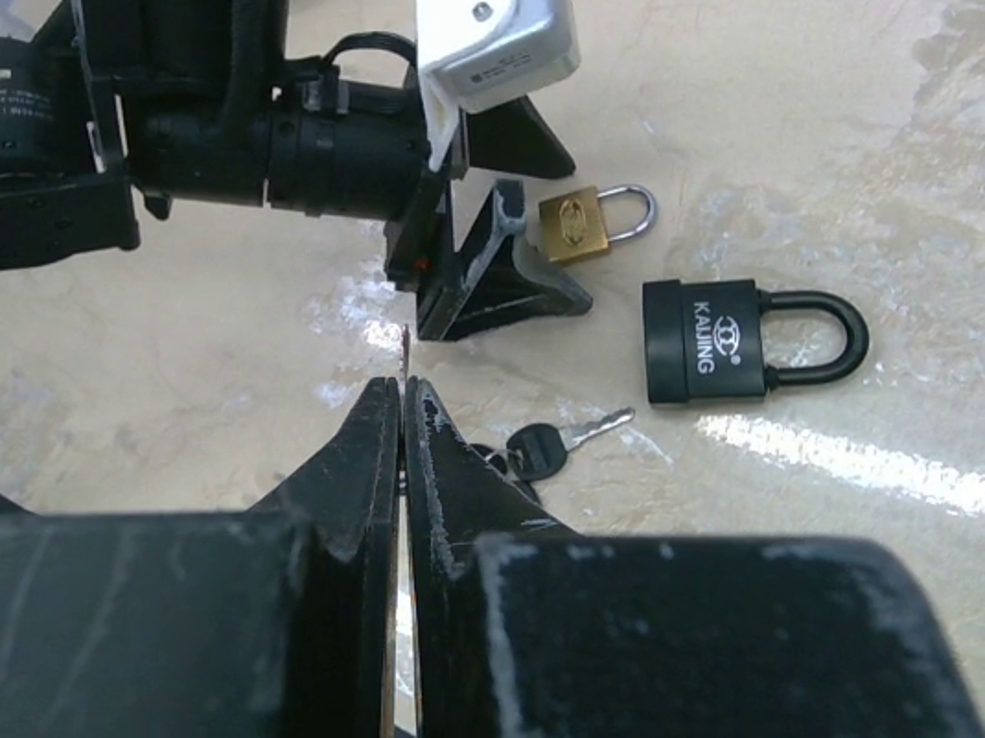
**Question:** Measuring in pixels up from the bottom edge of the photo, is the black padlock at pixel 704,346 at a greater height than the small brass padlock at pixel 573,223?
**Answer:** no

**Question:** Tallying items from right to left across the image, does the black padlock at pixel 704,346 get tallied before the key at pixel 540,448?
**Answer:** yes

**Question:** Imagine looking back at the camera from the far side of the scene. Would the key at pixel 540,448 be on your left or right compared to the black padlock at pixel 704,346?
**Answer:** right

